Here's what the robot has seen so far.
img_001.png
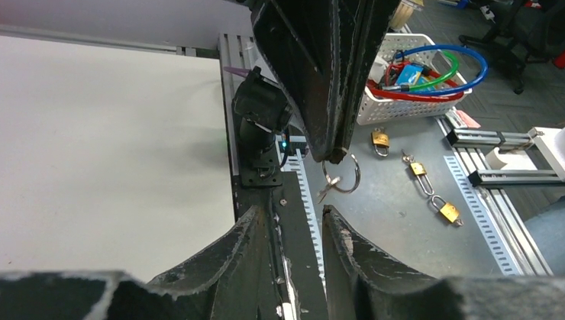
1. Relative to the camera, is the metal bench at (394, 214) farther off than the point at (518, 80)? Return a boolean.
false
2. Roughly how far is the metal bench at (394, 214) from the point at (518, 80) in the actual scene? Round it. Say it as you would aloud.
two hundred eighty-seven centimetres
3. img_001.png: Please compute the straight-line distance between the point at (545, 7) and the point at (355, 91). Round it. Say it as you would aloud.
three hundred thirty-one centimetres
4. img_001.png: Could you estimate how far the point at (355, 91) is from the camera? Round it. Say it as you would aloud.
fourteen centimetres
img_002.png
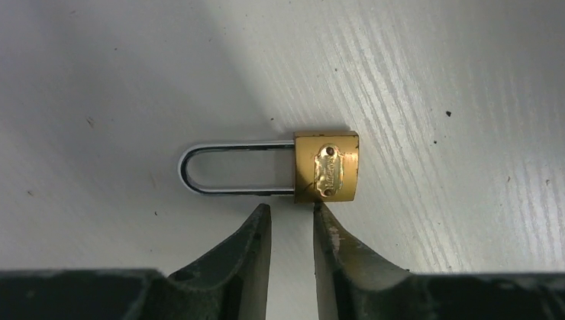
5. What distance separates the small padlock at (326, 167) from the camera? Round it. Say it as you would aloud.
fourteen centimetres
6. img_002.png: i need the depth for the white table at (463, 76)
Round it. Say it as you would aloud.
thirteen centimetres
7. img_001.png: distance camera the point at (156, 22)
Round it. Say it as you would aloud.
seventy-two centimetres
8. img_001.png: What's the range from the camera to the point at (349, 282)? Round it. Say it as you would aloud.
seven centimetres
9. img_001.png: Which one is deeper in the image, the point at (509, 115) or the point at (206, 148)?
the point at (509, 115)
